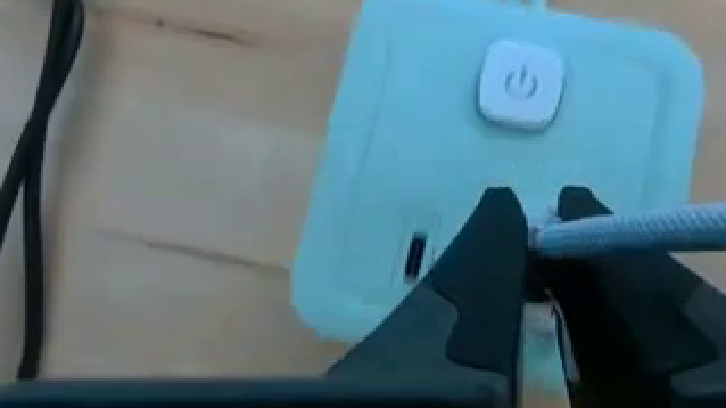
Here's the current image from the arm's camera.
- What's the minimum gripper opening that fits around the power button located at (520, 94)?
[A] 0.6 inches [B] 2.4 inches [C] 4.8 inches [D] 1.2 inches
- A
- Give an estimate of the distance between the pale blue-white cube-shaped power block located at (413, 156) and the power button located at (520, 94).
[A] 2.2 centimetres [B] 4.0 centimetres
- A
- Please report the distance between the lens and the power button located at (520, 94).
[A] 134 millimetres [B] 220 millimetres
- A
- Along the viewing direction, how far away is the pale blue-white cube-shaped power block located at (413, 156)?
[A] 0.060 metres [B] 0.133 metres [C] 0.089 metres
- B
